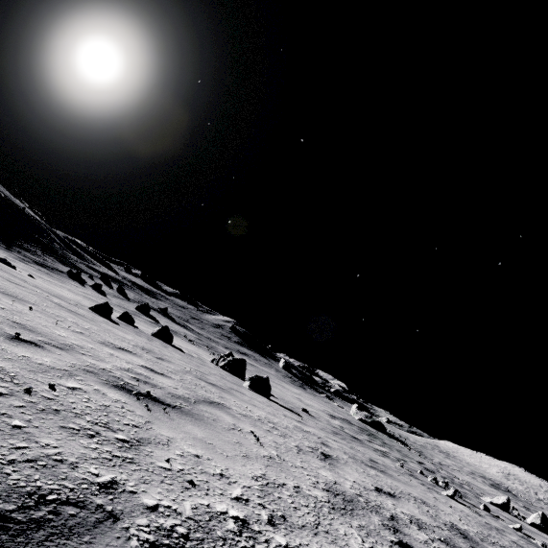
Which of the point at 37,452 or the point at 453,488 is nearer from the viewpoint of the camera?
the point at 37,452

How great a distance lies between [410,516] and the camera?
3.95 metres

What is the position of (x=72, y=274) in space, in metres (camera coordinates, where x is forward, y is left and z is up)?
(37.86, 24.89, -0.10)

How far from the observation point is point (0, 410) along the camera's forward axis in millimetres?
1686

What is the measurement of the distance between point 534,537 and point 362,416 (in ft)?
175

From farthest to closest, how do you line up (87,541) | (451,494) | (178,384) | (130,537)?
(451,494)
(178,384)
(130,537)
(87,541)

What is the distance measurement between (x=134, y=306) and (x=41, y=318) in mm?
36987

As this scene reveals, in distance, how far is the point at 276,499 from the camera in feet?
7.70

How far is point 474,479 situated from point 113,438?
68600mm

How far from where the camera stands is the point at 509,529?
8.34m

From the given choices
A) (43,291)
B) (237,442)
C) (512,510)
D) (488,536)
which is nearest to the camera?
(237,442)

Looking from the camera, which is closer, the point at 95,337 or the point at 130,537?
the point at 130,537

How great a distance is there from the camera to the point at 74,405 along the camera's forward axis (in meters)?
2.22

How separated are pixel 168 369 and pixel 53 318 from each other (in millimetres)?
2245

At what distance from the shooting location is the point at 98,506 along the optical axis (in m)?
1.34

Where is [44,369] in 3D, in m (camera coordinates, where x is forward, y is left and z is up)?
(2.63, 1.96, -0.83)

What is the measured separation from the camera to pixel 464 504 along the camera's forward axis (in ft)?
30.1

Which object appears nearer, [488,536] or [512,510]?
[488,536]

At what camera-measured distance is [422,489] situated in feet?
24.0

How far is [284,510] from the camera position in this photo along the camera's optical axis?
2.22 m

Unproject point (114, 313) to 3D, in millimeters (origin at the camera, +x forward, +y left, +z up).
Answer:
(22872, 11868, -2988)

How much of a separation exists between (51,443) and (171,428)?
128cm

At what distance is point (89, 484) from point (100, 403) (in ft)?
3.92
